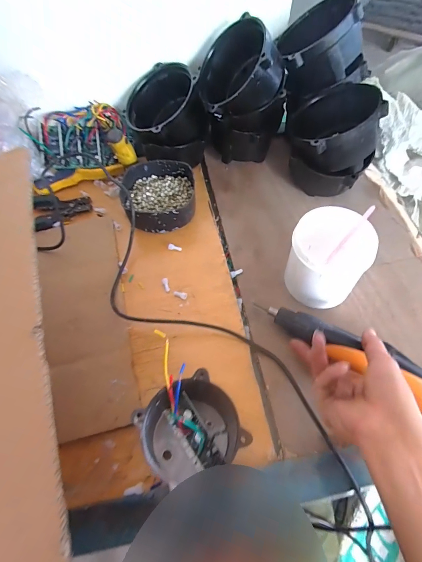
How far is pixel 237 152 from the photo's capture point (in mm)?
558

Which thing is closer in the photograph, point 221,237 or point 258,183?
point 221,237

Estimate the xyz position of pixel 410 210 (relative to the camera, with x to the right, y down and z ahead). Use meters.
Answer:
(0.437, -0.155, 0.690)

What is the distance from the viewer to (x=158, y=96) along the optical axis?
0.560 meters

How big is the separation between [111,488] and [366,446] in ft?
0.855

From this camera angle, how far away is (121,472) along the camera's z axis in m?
0.345

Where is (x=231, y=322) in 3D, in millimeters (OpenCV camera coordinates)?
(28, 58, 432)

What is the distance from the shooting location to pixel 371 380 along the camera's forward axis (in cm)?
29.9

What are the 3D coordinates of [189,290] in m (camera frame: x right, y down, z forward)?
(-0.032, 0.013, 0.462)

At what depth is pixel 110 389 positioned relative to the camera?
377 mm

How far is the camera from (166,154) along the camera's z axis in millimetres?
558

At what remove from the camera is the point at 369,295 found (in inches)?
17.45

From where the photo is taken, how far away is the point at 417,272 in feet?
1.506

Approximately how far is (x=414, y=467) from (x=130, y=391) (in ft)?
0.953

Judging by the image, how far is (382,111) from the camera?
42.0 cm

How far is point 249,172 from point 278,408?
1.365 ft

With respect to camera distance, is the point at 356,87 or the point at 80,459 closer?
the point at 80,459

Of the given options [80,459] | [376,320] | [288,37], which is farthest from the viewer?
[288,37]

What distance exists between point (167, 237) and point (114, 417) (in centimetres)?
27.4

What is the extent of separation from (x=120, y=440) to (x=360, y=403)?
10.43 inches

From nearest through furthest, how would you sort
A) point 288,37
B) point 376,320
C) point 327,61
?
1. point 376,320
2. point 327,61
3. point 288,37

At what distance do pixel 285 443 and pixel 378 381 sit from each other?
136mm

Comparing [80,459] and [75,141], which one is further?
[75,141]
